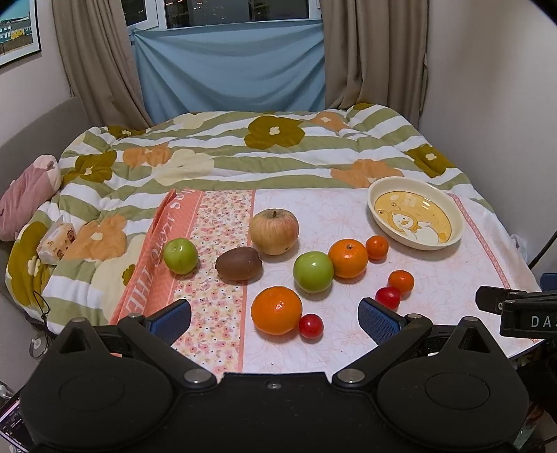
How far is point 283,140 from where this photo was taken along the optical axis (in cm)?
100.2

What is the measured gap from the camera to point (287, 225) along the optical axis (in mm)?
365

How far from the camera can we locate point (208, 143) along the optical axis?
105.8 cm

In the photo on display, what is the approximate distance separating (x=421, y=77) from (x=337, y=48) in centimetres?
54.6

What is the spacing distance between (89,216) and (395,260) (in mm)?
967

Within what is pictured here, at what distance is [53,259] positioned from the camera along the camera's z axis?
1.916 feet

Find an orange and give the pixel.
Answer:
[276, 309]

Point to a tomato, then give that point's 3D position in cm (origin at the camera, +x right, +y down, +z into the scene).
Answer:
(310, 325), at (4.2, 9.6, 28.9)

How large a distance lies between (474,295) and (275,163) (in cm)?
77.5

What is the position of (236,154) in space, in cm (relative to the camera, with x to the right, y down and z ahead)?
(-15.3, -35.6, 99.6)

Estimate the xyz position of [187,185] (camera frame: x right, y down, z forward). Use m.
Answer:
(-0.313, -0.206, 0.883)

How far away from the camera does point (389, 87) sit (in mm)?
1224

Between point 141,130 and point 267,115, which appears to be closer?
point 267,115

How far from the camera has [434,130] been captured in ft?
4.03

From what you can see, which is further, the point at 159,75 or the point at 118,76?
the point at 159,75

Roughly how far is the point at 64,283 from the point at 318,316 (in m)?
0.70

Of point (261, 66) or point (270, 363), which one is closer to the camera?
point (270, 363)

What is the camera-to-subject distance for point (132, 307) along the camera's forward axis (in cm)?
28.7

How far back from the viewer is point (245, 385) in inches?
2.32
